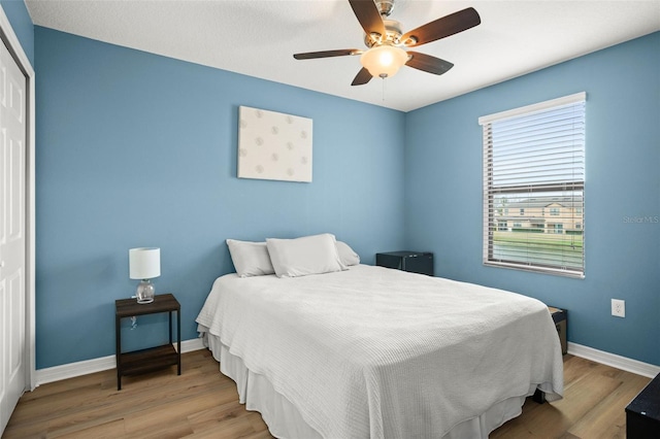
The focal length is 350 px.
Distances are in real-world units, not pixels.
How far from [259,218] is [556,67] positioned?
3067mm

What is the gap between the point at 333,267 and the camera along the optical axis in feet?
10.9

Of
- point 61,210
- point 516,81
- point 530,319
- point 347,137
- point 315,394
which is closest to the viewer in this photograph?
point 315,394

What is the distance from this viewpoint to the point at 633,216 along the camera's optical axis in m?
2.72

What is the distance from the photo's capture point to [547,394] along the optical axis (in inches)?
86.8

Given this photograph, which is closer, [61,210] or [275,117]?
[61,210]

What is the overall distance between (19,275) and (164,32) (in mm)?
1931

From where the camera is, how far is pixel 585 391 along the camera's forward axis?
2.42 metres

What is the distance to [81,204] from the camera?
268 cm

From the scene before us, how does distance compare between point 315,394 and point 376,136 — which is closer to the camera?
point 315,394

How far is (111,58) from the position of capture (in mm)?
2789

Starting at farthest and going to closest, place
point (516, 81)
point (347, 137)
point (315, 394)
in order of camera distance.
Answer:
point (347, 137) → point (516, 81) → point (315, 394)

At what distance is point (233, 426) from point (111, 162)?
7.10 ft

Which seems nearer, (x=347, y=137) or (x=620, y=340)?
(x=620, y=340)

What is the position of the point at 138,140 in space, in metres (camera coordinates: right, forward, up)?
(-1.58, 2.90, 0.65)

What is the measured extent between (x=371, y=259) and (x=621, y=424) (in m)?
2.68

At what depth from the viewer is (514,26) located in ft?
8.20

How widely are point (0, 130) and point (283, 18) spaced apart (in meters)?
1.77

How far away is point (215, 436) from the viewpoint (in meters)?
1.93

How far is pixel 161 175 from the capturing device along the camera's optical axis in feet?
9.82

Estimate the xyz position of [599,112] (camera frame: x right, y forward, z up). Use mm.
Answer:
(2218, 2895, 878)

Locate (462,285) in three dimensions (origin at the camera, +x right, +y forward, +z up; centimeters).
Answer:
(98, 261, -49)

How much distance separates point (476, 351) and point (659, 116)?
7.69ft
